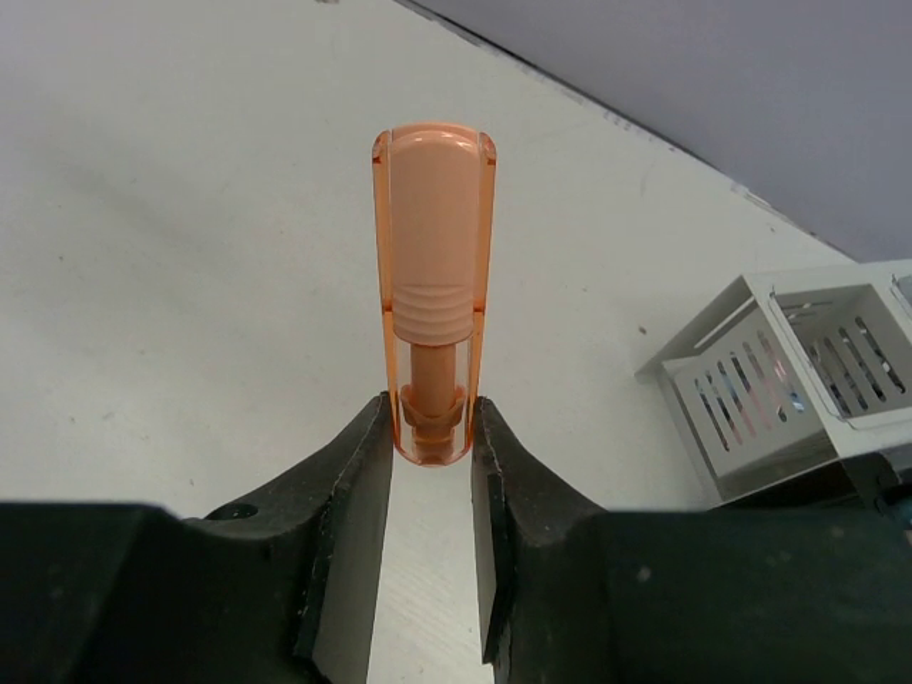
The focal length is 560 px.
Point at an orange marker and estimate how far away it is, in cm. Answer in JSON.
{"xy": [432, 167], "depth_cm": 11.5}
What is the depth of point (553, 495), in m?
0.08
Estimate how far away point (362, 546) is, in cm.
9.7
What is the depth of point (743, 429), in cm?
33.4
